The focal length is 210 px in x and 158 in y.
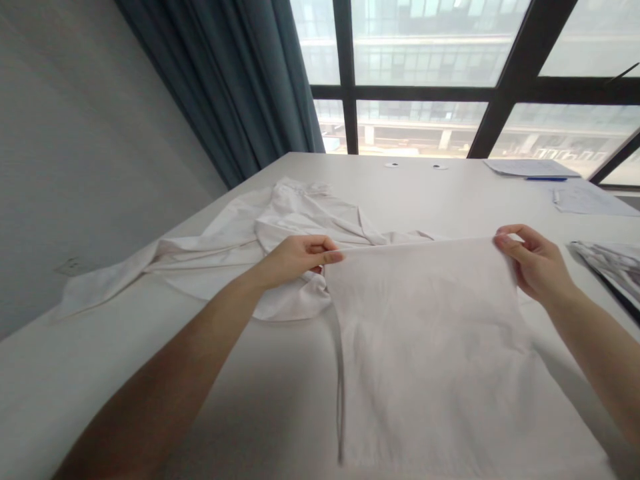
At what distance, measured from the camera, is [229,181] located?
1.488m

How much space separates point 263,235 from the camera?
0.484 m

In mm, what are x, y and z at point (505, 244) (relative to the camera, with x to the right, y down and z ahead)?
(222, 8, 205)

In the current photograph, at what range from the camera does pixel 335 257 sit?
279 mm

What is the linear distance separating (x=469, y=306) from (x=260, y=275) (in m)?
0.255

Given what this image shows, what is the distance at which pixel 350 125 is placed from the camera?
1216mm

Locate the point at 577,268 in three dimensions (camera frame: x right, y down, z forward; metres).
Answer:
(0.512, 0.077, 0.303)

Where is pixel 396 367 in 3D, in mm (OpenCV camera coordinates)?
(91, 203, 233)

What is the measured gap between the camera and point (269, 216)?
55.2 cm

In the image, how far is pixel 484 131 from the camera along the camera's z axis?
3.149ft

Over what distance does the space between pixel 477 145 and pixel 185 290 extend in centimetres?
153.8

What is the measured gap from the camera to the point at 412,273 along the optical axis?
0.244 meters

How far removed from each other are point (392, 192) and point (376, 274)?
0.475 metres

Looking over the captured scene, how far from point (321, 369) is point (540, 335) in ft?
0.991

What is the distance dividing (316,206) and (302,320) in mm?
380

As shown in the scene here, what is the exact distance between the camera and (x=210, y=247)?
50.4 cm

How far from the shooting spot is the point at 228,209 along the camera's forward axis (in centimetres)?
61.6
